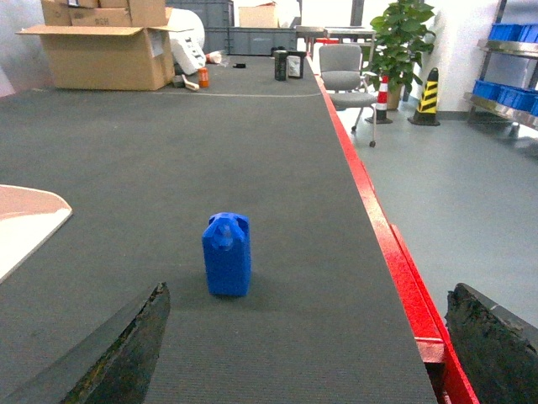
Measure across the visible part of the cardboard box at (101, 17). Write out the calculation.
Actual span ≈ 24.8 cm
Opposite edges: (70, 17), (130, 17)
Span in pixels = 130 − 70 = 60 px
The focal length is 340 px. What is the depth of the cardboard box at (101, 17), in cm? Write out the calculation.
Depth = focal length × actual span ÷ span in pixels = 340 × 24.8 ÷ 60 = 140.5 cm
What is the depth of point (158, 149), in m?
0.857
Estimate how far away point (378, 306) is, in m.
0.385
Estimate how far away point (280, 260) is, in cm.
46.0
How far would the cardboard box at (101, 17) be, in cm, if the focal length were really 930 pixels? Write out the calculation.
Depth = focal length × actual span ÷ span in pixels = 930 × 24.8 ÷ 60 = 384.4 cm
